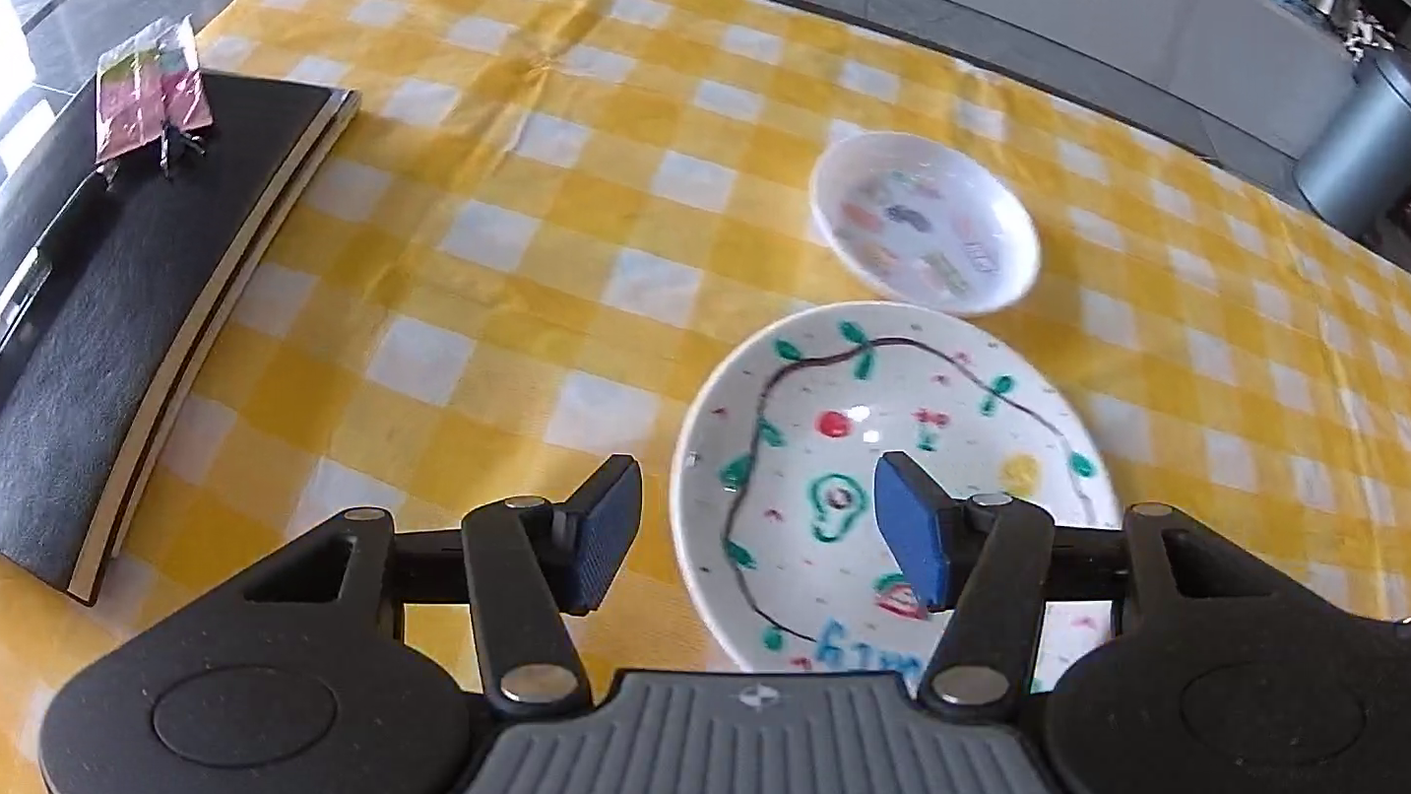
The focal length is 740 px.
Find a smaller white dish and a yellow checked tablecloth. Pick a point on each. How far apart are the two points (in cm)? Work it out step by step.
Smaller white dish: at (927, 225), depth ≈ 29.7 cm
Yellow checked tablecloth: at (459, 230), depth ≈ 24.5 cm
Difference across the image ≈ 17.5 cm
Depth difference = 29.7 - 24.5 = 5.2 cm
Straight-line distance = √(difference across the image² + depth difference²) = √(17.5² + 5.2²) = 18.3 cm
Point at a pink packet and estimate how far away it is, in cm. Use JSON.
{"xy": [149, 101], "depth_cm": 20.9}
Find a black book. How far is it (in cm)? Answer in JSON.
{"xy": [134, 308], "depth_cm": 16.9}
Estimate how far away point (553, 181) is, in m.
0.269
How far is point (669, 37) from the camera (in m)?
0.345
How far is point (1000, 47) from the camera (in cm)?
126.8
